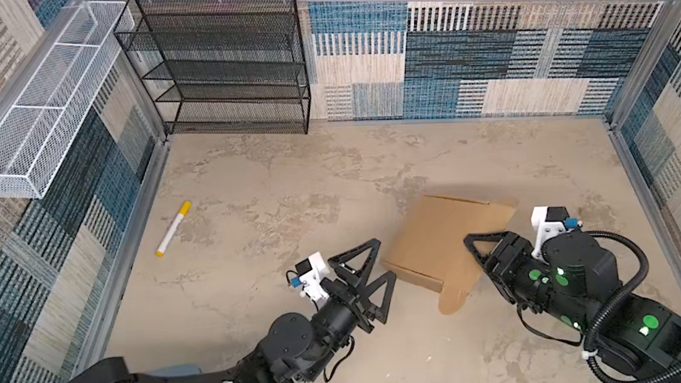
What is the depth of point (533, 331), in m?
0.621
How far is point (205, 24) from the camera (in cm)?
104.7
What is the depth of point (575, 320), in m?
0.574
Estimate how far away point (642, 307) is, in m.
0.541
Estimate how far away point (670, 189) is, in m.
1.084
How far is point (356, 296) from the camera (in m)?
0.657
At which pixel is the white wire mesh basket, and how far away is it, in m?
(26, 152), 0.718 m
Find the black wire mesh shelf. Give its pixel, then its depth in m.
(214, 61), 1.126 m
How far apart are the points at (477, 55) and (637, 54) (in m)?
0.381
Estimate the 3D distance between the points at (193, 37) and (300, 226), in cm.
48.4
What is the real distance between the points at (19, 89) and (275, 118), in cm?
59.4
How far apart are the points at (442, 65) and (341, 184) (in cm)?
38.0
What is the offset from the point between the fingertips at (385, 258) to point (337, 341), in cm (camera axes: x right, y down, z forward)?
-6.9, 10.2, -7.8
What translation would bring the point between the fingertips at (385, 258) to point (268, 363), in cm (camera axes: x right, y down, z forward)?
-14.5, 9.5, -16.7
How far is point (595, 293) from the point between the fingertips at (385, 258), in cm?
31.2
